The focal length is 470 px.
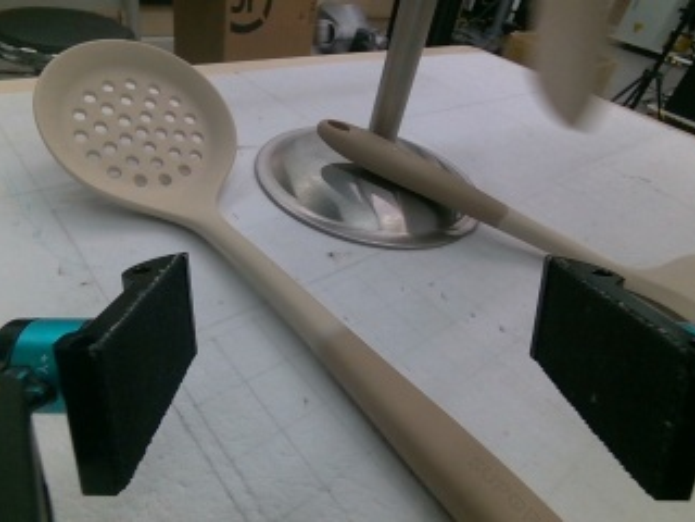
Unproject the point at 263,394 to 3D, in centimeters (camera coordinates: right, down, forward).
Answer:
(-3.1, 4.9, 17.3)

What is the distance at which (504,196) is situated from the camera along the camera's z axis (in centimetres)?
33.2

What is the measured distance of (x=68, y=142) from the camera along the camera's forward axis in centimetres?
22.8

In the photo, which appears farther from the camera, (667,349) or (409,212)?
(409,212)

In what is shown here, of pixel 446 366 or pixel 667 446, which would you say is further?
pixel 446 366

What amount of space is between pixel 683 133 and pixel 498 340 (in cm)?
46.5

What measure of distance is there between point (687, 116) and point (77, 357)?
309.9 centimetres

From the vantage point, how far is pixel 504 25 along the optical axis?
128.09 inches

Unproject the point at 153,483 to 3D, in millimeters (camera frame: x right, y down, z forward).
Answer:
(-60, 68, 140)

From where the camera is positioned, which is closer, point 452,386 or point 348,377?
point 348,377

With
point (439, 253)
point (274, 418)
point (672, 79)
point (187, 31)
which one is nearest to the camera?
point (274, 418)

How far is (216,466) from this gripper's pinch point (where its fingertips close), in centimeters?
8.2

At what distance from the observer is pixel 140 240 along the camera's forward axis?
223 mm

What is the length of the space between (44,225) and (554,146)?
399mm

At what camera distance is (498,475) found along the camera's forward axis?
0.491 feet

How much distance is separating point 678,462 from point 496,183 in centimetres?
29.4

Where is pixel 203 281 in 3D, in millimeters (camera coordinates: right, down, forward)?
(-66, 9, 211)

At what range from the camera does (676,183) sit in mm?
416

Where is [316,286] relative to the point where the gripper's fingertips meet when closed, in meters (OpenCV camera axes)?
(-0.018, 0.004, 0.109)

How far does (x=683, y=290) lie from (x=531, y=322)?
0.096m

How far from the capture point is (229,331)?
0.629 feet

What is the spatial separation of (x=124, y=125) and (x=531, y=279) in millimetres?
238

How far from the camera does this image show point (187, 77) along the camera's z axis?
0.902 feet

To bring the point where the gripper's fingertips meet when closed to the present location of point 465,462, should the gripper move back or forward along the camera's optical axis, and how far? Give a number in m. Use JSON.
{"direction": "forward", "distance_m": 0.036}

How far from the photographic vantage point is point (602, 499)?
169 mm

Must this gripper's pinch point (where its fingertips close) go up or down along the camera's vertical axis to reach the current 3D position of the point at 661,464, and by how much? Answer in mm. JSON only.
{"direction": "down", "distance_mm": 22}

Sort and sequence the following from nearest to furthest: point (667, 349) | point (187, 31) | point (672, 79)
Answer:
point (667, 349) → point (187, 31) → point (672, 79)
